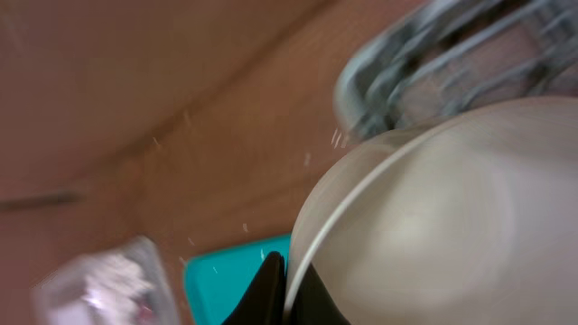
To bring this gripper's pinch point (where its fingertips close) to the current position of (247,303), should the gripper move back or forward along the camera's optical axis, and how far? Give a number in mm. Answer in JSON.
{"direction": "back", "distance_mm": 33}

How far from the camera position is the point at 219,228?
1.411 ft

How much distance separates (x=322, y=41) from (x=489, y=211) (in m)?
0.251

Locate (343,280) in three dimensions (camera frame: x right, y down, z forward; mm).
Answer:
(24, 50, 123)

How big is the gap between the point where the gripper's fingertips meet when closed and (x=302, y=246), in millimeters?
19

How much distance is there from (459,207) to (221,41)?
0.911 feet

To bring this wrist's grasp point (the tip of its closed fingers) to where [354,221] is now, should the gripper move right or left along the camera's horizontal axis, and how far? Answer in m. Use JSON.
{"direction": "right", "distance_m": 0.028}

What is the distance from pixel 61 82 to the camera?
11.40 inches

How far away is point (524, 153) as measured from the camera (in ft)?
0.330

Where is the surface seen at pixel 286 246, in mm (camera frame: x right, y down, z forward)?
(0, 104, 357)

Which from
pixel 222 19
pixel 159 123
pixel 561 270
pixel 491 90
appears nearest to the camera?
pixel 561 270

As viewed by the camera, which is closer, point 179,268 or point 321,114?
point 321,114

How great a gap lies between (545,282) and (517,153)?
49 mm

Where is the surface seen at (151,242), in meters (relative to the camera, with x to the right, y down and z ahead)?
(-0.247, 0.148, 0.533)

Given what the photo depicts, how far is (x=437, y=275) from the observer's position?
125mm

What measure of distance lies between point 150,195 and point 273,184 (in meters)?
0.274

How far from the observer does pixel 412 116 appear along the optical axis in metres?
0.260

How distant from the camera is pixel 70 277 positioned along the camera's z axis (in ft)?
2.056

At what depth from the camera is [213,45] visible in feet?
1.024

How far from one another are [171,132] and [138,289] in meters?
0.304

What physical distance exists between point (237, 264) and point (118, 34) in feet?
1.020

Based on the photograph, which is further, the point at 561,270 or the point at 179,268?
the point at 179,268

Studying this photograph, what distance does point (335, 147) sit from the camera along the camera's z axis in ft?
1.046

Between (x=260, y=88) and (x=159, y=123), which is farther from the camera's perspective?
(x=159, y=123)

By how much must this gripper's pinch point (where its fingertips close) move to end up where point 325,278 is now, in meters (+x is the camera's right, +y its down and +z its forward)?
(0.016, 0.013, 0.024)

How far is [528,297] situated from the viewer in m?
0.110

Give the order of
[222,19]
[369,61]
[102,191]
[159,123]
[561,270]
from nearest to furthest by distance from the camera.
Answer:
1. [561,270]
2. [369,61]
3. [222,19]
4. [159,123]
5. [102,191]
